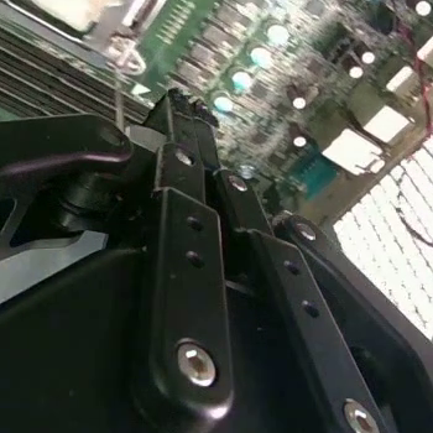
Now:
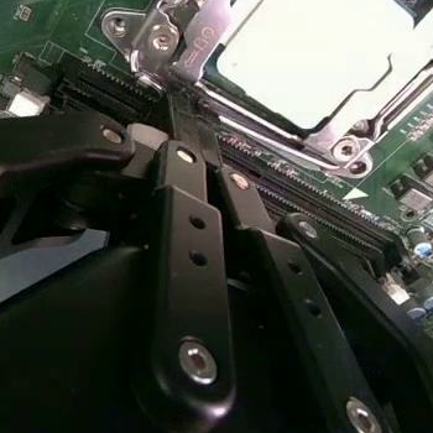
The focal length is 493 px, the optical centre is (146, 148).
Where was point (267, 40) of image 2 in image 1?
out of view
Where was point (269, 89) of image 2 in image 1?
[49, 1]
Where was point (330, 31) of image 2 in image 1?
out of view
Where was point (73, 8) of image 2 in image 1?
out of view
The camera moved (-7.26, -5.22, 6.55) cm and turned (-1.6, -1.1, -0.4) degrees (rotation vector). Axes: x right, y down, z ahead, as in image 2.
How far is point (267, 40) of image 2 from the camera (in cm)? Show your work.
In image 1: out of view, so can't triangulate
Depth ≈ 13.6 cm
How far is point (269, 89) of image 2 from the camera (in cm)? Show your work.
In image 1: (49, 1)
Lens distortion: small
Without the rotation = (49, 1) rotated by (1.6, 1.1, 0.4) degrees = (59, -14)
Shift in x = 59 − 269 = -210 px
Pixels from centre = 59 − 146 = -87 px
Depth = (focal length × move right − pixels from centre × move ahead) / shift = (493 × (-7.26) − (-87) × 6.55) / (-210) = (-3579.18 − (-569.85)) / (-210) = -3009.33 / (-210) = 14.3 cm
